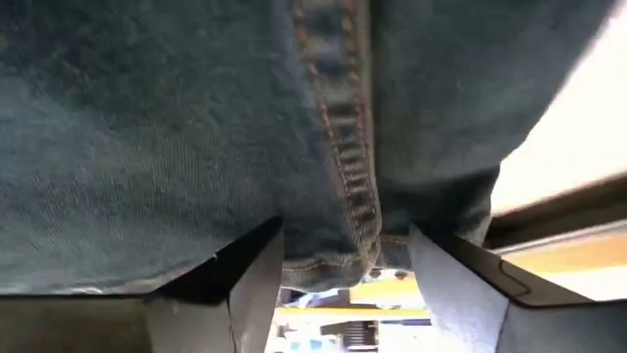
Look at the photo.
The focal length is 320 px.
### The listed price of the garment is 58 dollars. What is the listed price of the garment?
58 dollars

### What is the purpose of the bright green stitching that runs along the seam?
The stitching along the seam is orange-brown, not bright green.

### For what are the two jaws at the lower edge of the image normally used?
Grasping and holding objects

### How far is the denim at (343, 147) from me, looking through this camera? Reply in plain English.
The camera sees the denim at (343, 147) at a depth of 7.9 cm.

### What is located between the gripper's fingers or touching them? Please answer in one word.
Fabric

